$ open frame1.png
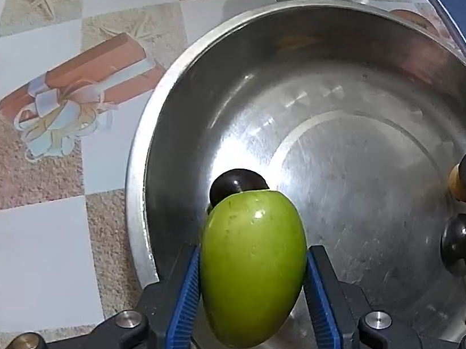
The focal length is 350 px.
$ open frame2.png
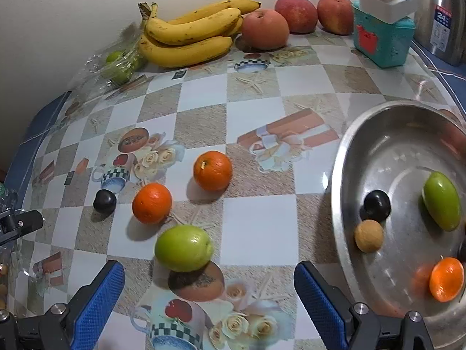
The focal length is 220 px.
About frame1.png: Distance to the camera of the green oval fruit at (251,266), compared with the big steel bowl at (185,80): closer.
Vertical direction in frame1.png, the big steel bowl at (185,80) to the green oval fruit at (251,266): down.
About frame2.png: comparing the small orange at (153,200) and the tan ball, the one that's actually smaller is the tan ball.
